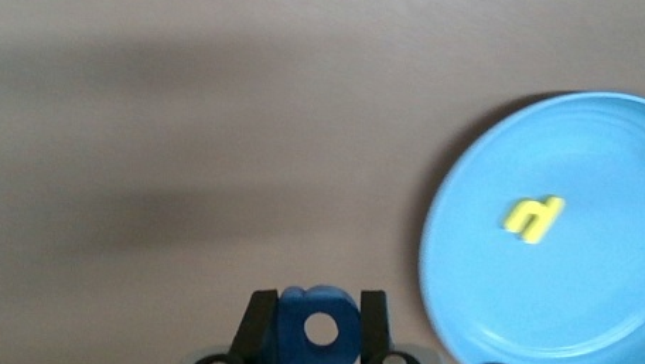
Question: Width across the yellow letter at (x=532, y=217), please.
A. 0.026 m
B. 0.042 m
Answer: A

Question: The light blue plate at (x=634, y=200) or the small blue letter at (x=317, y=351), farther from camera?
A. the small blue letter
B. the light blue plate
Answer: B

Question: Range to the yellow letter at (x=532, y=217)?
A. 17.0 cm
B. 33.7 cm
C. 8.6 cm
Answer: B

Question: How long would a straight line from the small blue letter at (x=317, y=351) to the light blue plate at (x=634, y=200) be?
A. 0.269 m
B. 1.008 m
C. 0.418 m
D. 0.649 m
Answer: A

